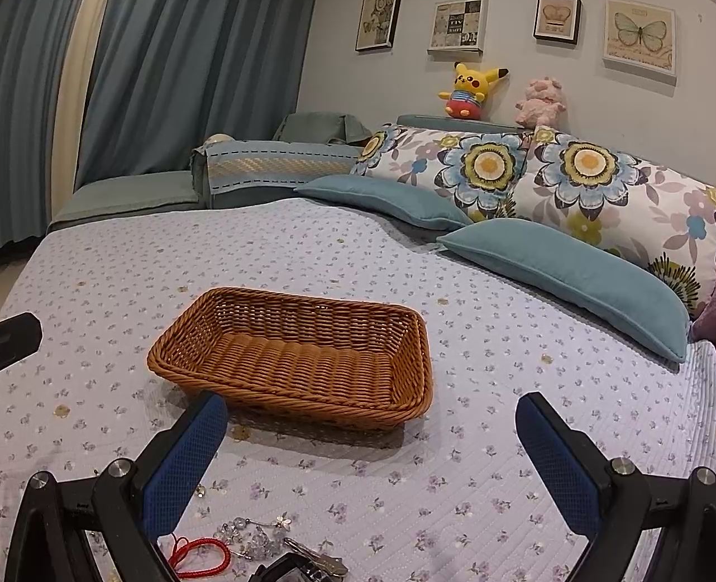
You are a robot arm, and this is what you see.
Q: Give the depth of pixel (440,366) relative to the camera. (in inches) Roughly is fine. Spell it out.
A: Eighteen inches
Q: How much is the distance from pixel (440,366) to pixel (366,253) (inches)? Roughly is fine. Spell it out.
A: Seventeen inches
Q: Which one is deeper in the image, pixel (366,253) or pixel (512,305)?
A: Pixel (366,253)
